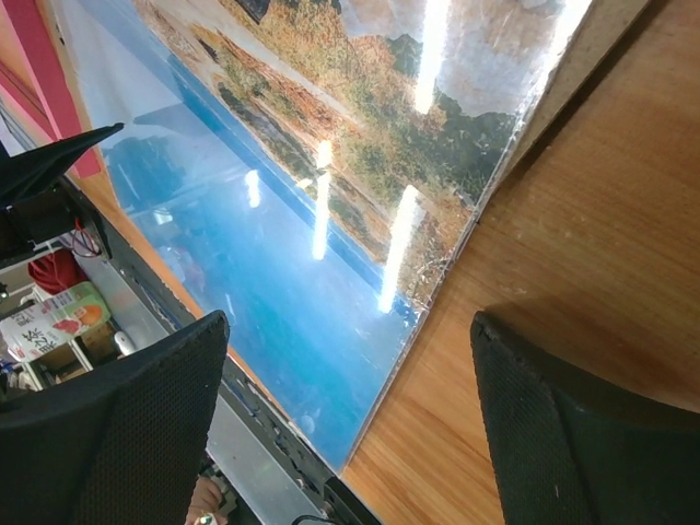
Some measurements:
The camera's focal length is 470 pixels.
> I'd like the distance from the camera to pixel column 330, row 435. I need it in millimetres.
The camera is 305 mm from pixel column 330, row 435.
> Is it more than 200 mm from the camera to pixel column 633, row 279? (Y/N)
N
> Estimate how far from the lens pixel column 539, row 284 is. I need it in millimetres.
Roughly 124 mm from the viewpoint.
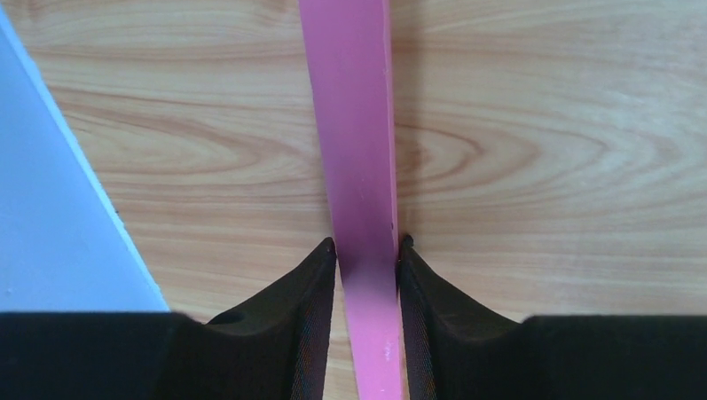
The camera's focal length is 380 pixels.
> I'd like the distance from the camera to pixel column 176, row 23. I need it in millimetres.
The camera is 120 mm from pixel column 176, row 23.
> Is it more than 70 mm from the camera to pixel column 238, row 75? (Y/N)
Y
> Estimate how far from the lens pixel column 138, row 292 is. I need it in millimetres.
Roughly 243 mm from the viewpoint.
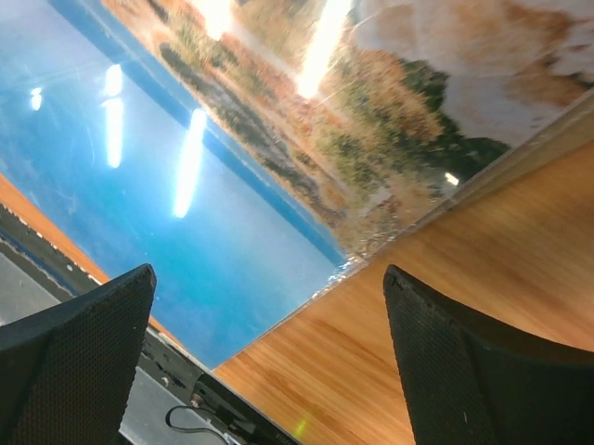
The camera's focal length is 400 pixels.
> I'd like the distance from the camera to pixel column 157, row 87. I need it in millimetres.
The camera is 175 mm from pixel column 157, row 87.
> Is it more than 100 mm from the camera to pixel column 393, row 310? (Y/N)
Y
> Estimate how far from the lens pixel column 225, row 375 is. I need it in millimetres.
Roughly 336 mm from the viewpoint.
